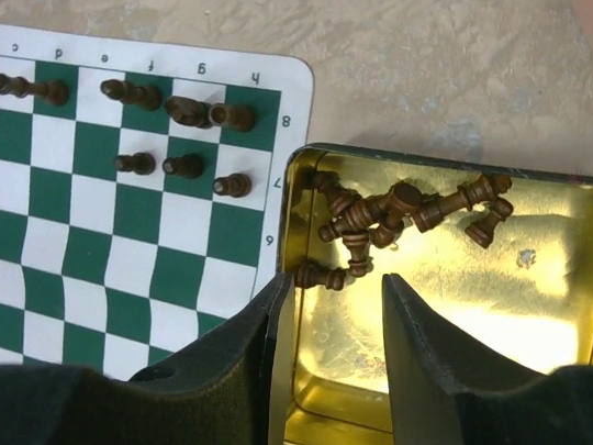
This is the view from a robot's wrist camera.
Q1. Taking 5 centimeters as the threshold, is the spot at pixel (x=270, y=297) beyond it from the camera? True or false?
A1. true

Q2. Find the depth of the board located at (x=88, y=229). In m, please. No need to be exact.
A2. approximately 0.35 meters

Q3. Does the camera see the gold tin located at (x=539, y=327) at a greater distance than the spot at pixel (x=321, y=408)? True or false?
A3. false

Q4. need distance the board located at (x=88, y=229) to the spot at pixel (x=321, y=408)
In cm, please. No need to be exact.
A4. approximately 20 centimeters

